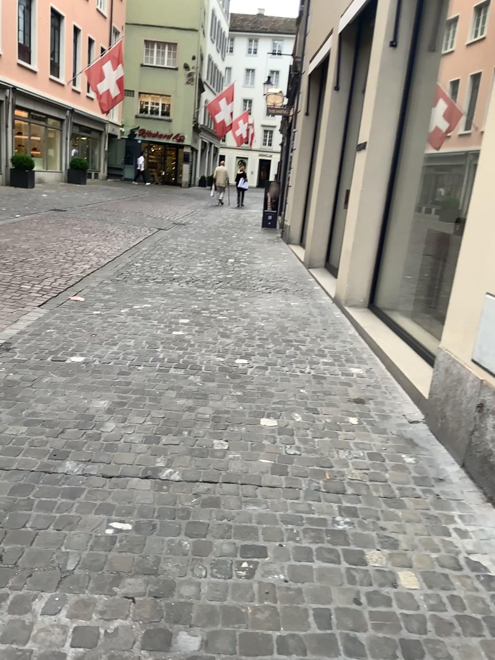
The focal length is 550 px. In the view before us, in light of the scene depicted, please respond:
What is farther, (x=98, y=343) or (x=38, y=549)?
(x=98, y=343)

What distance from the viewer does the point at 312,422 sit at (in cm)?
322

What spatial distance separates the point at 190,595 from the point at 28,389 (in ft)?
6.53

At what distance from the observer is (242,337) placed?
4.72 meters

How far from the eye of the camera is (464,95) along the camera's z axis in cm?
302

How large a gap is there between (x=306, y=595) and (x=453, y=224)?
2103 millimetres

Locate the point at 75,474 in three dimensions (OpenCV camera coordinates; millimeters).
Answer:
(-771, 681, 2455)

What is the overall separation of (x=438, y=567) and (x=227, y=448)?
3.81 feet

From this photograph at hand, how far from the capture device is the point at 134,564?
192cm

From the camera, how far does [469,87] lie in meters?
2.99

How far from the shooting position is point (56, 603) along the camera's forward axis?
68.2 inches

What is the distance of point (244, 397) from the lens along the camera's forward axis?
11.5ft

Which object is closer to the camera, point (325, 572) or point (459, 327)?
point (325, 572)

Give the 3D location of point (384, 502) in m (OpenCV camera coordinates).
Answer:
(0.62, 0.80, 2.44)

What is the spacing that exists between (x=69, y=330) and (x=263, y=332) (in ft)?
5.45

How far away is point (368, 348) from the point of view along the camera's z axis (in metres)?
4.67

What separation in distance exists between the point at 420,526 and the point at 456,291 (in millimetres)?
1277

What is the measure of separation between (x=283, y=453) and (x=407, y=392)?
113 centimetres

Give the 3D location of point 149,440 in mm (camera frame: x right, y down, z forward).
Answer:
(-503, 612, 2834)

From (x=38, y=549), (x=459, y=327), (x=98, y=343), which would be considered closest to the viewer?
(x=38, y=549)

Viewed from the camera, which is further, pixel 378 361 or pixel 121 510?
pixel 378 361

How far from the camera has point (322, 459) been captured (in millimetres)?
2797

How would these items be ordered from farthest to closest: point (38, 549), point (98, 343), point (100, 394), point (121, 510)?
point (98, 343) > point (100, 394) > point (121, 510) > point (38, 549)
